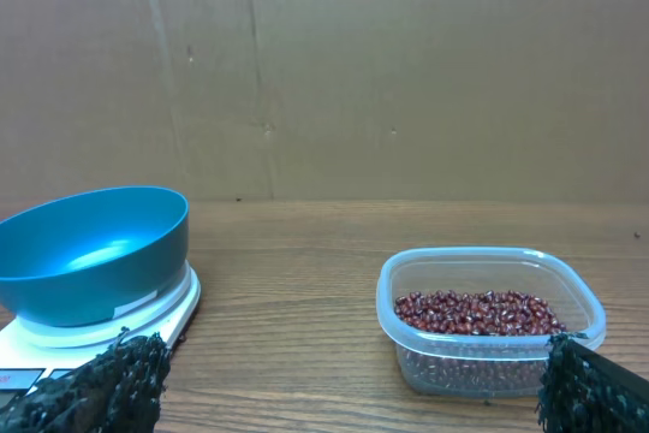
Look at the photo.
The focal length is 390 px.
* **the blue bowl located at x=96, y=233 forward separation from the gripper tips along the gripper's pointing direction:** 0.289 m.
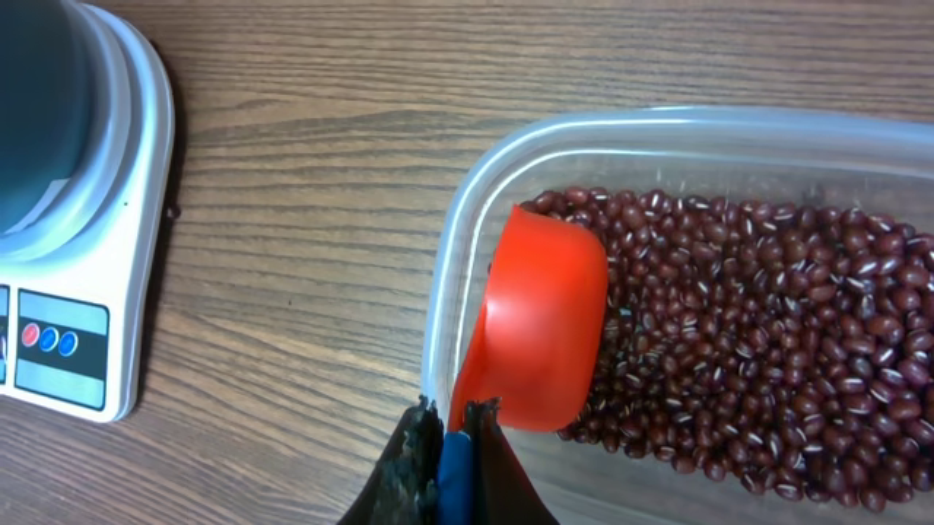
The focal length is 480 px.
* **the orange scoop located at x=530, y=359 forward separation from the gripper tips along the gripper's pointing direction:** 0.021 m.
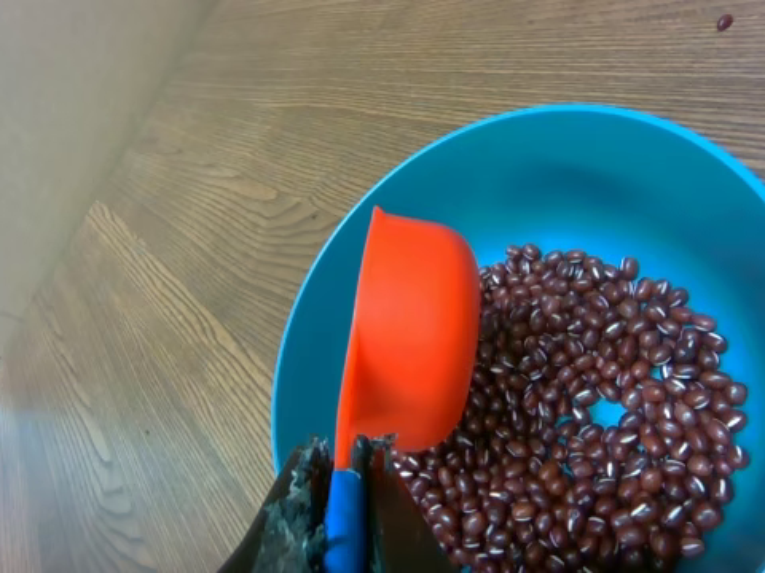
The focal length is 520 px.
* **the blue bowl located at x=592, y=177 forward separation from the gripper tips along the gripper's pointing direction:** 0.109 m.
